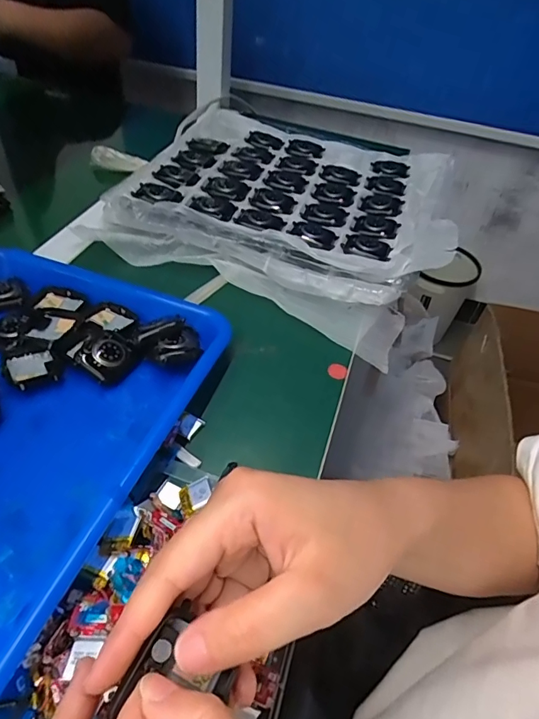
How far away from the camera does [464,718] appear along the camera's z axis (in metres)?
0.227

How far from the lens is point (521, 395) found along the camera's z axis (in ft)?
3.090

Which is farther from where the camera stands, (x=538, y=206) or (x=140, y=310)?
(x=538, y=206)

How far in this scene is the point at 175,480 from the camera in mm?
303

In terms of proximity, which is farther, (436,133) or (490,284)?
(490,284)

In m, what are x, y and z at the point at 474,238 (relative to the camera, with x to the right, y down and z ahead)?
(0.495, -0.293, 1.120)

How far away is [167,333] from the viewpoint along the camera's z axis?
0.365 metres

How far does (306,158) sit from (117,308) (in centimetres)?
29.2

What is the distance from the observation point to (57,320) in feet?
1.222

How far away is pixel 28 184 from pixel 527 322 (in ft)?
3.291

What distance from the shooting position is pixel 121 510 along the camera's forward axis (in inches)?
11.14

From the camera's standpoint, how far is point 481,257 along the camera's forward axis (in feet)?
3.799

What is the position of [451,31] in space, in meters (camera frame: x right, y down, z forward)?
(0.181, -0.325, 0.460)

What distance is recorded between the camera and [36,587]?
0.235m

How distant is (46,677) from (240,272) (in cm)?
34.4

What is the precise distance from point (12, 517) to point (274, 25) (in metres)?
0.906

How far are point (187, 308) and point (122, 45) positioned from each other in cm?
75.7

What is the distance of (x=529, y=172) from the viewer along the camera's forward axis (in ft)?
3.057

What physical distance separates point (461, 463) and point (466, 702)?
0.616 metres

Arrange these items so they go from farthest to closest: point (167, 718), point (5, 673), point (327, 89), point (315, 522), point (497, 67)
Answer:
point (327, 89), point (497, 67), point (5, 673), point (315, 522), point (167, 718)

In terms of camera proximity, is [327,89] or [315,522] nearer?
[315,522]

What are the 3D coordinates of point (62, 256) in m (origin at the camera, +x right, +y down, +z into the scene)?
(-0.209, -0.104, 0.469)

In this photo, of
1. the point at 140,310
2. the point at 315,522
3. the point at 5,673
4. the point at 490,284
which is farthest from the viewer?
the point at 490,284
